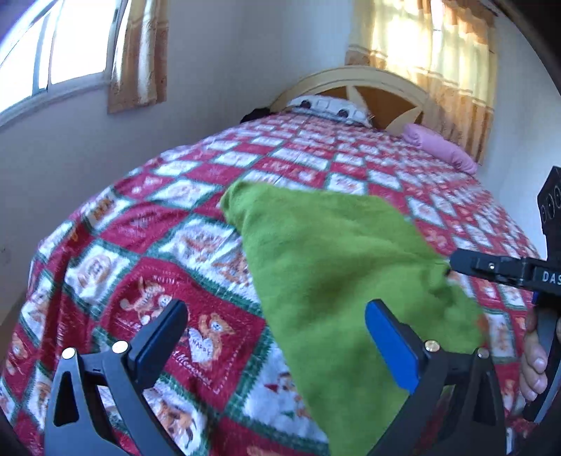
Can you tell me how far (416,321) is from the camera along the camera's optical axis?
134mm

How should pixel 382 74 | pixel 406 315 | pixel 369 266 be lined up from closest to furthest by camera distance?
pixel 406 315 < pixel 369 266 < pixel 382 74

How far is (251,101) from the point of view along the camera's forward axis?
5.347 ft

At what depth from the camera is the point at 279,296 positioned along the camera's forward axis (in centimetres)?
14.0

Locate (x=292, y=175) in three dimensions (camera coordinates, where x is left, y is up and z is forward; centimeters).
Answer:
(-3.5, 11.9, 38.5)

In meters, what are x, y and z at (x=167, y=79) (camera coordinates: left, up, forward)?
(0.638, 0.953, 0.896)

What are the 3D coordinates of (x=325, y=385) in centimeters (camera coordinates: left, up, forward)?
(-2.9, -8.3, 9.9)

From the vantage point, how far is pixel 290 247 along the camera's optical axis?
0.539 feet

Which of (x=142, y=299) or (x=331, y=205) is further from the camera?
(x=331, y=205)

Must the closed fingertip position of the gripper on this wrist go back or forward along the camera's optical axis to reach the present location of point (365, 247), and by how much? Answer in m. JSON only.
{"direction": "forward", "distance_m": 0.055}

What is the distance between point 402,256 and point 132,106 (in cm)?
127.3

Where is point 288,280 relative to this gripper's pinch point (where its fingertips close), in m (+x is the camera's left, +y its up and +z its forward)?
(-0.010, 0.006, 0.015)

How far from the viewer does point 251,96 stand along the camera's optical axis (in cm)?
160.5

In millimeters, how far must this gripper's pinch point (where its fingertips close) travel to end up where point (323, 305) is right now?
34

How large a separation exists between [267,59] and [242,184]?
1894mm

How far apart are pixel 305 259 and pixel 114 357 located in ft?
0.445

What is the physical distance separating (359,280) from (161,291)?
0.175 meters

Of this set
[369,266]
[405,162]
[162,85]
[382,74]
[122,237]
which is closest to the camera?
[369,266]

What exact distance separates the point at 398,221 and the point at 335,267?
0.150 m

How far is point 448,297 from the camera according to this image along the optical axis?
152mm

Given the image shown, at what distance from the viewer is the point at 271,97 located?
157.0cm

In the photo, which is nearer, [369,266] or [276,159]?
[369,266]

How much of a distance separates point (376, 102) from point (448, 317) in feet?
5.883

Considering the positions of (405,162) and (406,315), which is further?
(405,162)

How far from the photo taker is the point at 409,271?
172mm

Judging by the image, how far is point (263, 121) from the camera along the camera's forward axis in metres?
0.889

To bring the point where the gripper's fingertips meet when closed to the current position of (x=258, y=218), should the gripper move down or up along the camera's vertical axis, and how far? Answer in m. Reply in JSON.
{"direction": "up", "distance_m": 0.054}
